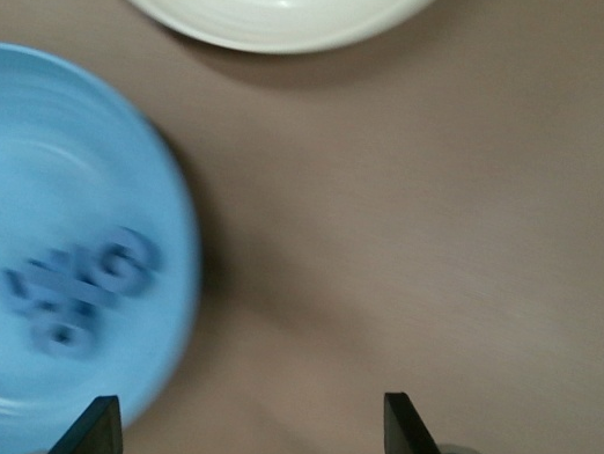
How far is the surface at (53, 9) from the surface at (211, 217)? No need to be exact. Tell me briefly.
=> I'd say 13 cm.
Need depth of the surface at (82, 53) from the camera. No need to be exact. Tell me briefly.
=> Its depth is about 22 cm.
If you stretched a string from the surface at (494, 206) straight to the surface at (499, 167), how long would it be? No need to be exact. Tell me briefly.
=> approx 2 cm
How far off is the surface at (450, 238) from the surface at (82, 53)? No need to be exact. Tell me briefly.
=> I'd say 20 cm.
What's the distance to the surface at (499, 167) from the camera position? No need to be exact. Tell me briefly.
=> Around 22 cm.
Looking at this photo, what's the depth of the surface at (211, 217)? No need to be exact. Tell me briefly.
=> I'd estimate 22 cm.
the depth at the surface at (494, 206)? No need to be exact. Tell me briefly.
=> About 22 cm.
